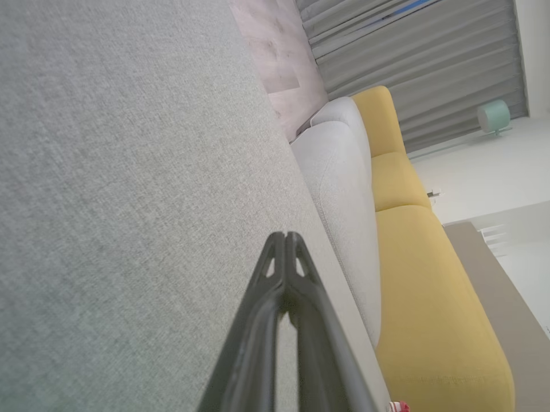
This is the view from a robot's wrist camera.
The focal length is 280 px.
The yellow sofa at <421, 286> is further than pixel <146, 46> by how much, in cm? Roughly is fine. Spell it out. eighty-two centimetres
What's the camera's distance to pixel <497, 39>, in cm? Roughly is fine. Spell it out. two hundred seventy-nine centimetres
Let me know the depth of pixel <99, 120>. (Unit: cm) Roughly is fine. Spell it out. fourteen centimetres
